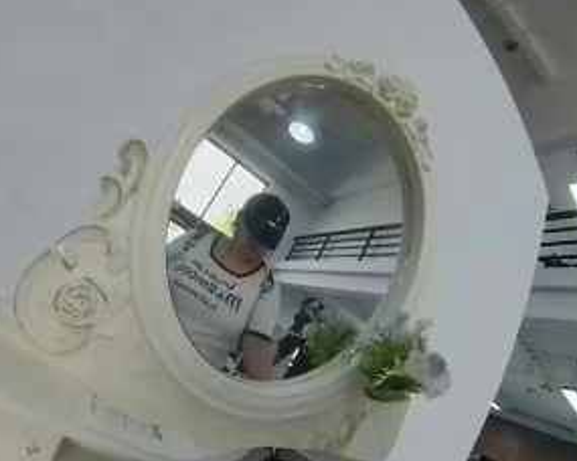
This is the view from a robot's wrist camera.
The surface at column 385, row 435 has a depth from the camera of forty-one centimetres.
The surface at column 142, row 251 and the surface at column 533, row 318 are two hundred eighty-seven centimetres apart.
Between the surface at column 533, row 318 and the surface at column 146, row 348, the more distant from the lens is the surface at column 533, row 318.
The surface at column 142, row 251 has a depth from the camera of thirty-nine centimetres.
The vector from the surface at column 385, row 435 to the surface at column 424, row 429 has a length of twenty-six centimetres.
